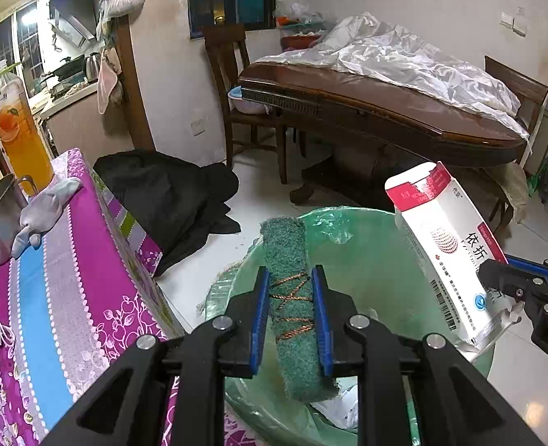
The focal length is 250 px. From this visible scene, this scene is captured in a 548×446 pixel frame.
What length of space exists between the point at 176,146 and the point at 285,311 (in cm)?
151.8

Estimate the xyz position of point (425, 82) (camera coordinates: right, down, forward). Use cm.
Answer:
(42.8, -40.3, 53.8)

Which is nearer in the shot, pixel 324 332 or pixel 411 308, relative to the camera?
pixel 324 332

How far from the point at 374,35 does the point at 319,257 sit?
145.0 centimetres

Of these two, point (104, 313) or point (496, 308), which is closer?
point (496, 308)

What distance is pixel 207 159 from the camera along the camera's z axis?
163.2 centimetres

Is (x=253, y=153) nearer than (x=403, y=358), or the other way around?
(x=403, y=358)

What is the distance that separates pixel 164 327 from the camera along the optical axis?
19.9 centimetres

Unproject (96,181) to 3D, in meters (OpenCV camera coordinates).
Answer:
(-0.458, -0.101, 0.521)

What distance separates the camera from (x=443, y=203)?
145 mm

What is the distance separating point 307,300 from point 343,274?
0.692 feet

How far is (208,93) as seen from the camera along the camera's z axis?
53.76 inches

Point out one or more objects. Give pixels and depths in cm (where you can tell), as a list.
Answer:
- wooden dining table (391,108): 44.0 cm
- grey glove (44,210)
- purple striped cloth (64,272)
- black bag (174,194): 117.5 cm
- green-lined trash bin (371,259): 28.3 cm
- box (445,247): 13.3 cm

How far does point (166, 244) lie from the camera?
1067 millimetres

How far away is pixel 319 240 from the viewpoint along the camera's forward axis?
26.6cm

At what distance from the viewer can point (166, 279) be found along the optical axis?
106.2cm

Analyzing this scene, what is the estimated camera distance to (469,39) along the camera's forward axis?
792mm

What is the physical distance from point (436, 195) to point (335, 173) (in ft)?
3.521
